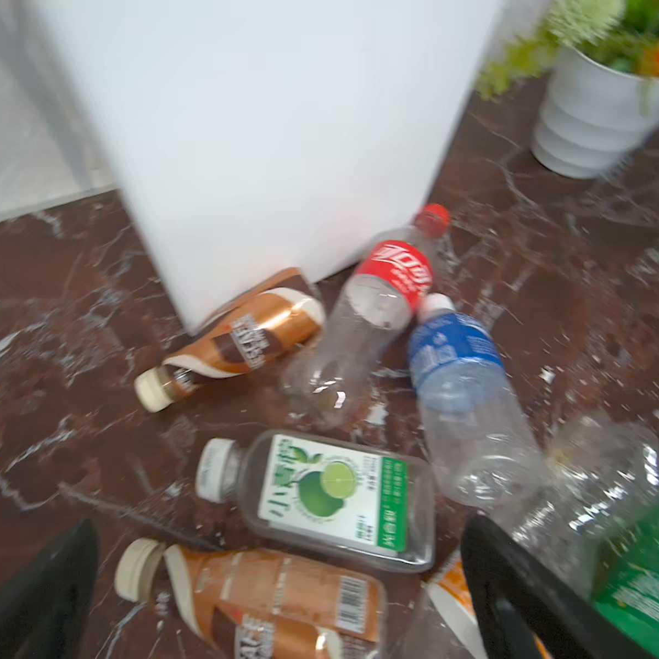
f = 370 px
[request] The lime bottle at pixel (331, 501) is the destination. Which way should the orange-label bottle at pixel (450, 593) be pushed: left or right? Answer in JSON.
[reply] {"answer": "left"}
[request] hey, in this photo is the brown coffee bottle at pixel (270, 599) on the left or right side of the orange-label bottle at pixel (450, 593)? Answer in JSON.
[reply] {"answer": "left"}
[request] If the gripper travels 100 millimetres the way it's pointing, do its fingertips stop short of the point level with the brown coffee bottle at pixel (270, 599)? Answer in JSON.
[reply] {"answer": false}
